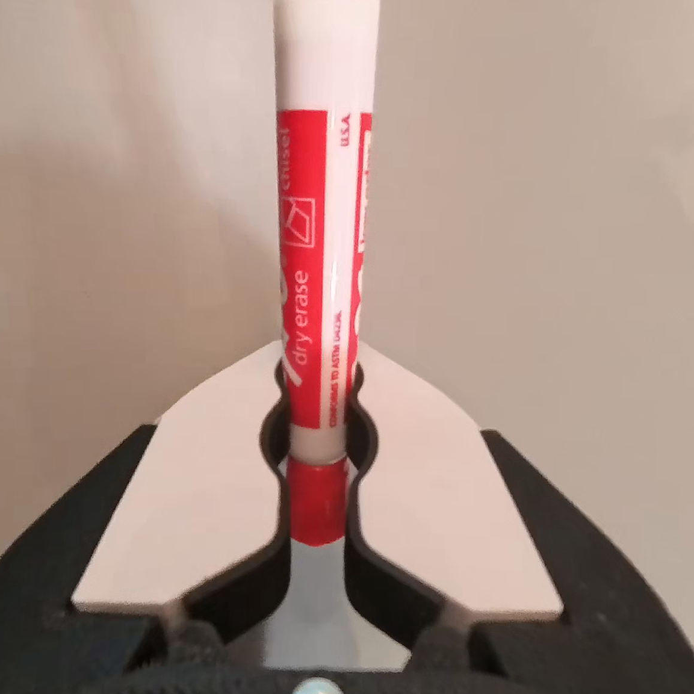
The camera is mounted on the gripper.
Tell me the distance from the camera to the spot at pixel (171, 78).
=> It's roughly 17.9 centimetres from the lens.
From this vantage point, how far off is the spot at pixel (215, 417)?
=> I'd estimate 9.6 centimetres.
Is the spot at pixel (53, 157) or is the spot at pixel (505, 632) the farther one from the camera?
=> Looks like the spot at pixel (53, 157).
the spot at pixel (579, 139) or the spot at pixel (68, 533) nearer to camera
=> The spot at pixel (68, 533), by the look of it.
